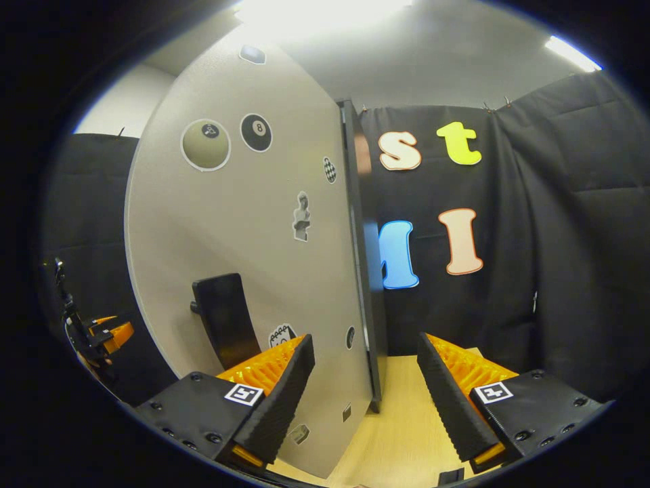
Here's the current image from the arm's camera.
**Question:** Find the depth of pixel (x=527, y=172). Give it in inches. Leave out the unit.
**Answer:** 21.7

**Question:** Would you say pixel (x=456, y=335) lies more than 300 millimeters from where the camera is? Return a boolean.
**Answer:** True

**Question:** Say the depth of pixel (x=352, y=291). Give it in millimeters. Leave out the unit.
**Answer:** 352

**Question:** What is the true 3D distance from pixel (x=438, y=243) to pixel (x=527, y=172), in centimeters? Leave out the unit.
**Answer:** 56.7

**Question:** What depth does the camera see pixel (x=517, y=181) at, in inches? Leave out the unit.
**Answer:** 23.4

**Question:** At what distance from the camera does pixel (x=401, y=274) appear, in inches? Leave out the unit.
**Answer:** 30.3

